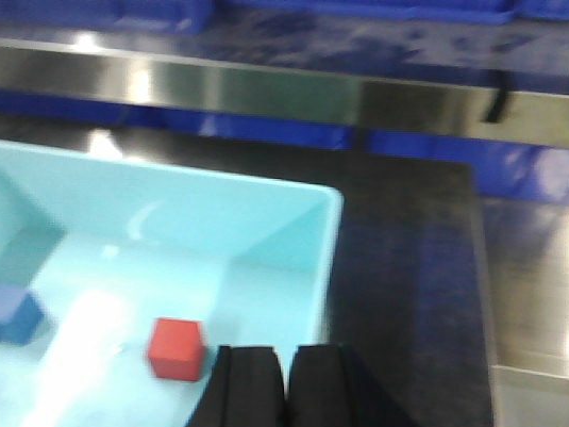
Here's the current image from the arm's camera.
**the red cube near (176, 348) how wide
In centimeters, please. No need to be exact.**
4 cm

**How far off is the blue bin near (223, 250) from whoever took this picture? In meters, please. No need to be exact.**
0.48 m

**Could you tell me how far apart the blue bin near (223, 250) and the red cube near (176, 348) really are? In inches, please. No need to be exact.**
5 in

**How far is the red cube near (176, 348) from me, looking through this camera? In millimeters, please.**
379 mm

